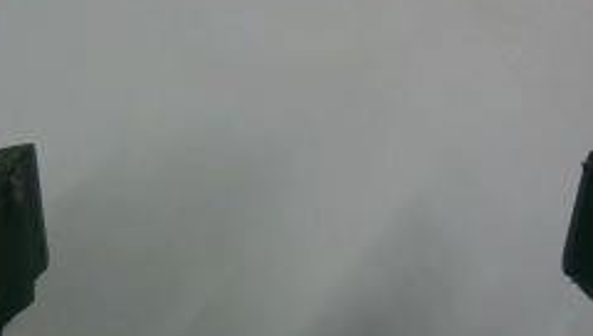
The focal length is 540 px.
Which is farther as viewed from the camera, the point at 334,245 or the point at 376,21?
the point at 376,21

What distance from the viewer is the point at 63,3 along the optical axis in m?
0.185

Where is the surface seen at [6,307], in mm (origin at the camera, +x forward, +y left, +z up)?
(75, 42, -20)

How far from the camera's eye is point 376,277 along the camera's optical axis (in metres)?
0.148

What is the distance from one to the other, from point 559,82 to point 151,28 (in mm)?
144

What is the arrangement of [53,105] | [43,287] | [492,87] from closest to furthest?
[43,287] < [53,105] < [492,87]

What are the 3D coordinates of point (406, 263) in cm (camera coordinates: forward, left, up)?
(15.2, -3.0, -2.6)

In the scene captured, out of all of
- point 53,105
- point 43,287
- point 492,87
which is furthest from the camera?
point 492,87

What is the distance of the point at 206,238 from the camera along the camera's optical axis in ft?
0.484

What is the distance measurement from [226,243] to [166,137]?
0.039 metres

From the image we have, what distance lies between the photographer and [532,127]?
0.182 meters

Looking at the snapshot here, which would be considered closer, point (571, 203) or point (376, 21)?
point (571, 203)

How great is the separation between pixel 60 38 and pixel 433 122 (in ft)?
0.422

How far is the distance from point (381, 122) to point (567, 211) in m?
0.061

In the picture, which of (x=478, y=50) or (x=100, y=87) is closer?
(x=100, y=87)

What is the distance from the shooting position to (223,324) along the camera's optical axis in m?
0.136

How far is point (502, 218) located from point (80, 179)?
124mm

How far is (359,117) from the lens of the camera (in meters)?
0.175

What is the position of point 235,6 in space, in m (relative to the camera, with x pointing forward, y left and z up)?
(0.194, 0.022, 0.059)

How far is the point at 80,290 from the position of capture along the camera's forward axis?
135 mm

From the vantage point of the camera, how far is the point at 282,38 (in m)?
0.188

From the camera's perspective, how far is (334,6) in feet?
0.654
